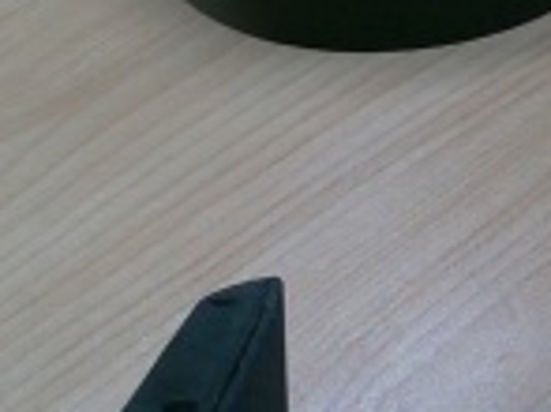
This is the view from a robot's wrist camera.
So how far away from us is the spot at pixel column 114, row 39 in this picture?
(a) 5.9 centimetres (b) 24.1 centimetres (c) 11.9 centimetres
(b)
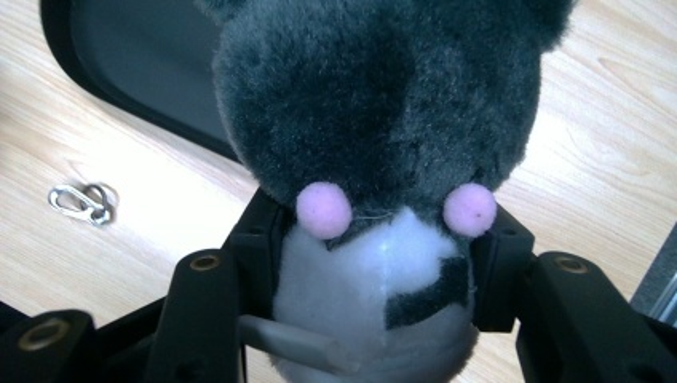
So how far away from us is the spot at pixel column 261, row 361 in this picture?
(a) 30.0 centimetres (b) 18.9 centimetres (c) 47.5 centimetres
(a)
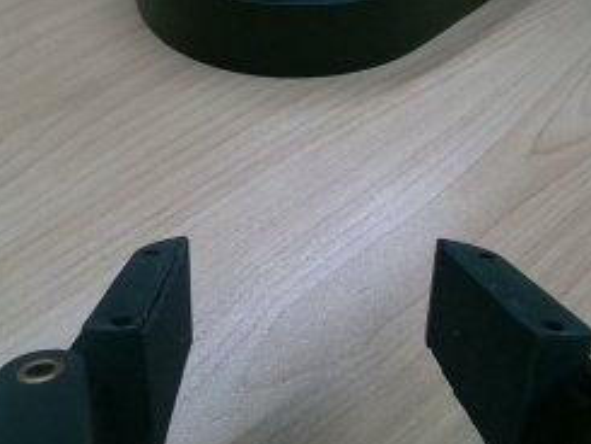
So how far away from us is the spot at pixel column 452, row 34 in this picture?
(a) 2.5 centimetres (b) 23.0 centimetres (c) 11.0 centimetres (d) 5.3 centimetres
(b)
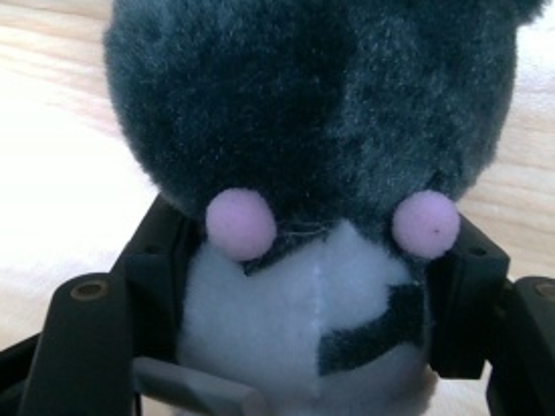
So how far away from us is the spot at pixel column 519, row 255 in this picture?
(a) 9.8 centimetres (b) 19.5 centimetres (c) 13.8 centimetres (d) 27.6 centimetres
(c)
